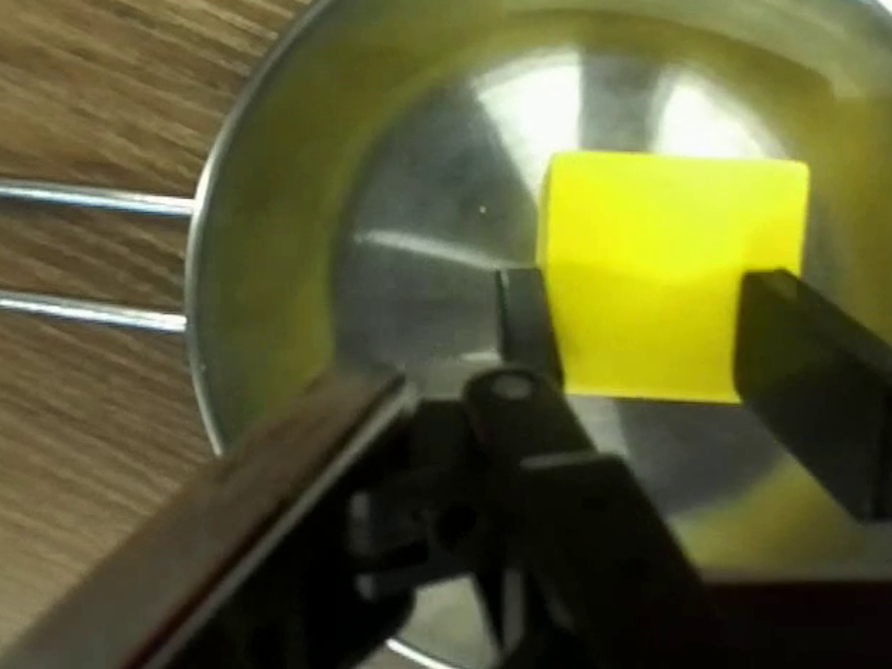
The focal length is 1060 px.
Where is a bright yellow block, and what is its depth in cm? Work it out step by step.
Location: (656, 221)
Endpoints: (664, 397), (676, 157)
Size in the image = √((676 - 664)² + (397 - 157)²) = 240 px
Physical size ≈ 3.9 cm
Distance = focal length × physical size / size in the image = 1060 × 3.9 / 240 = 17.2 cm
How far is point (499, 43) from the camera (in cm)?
18.8
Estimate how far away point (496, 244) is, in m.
0.194
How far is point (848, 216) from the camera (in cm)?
19.2
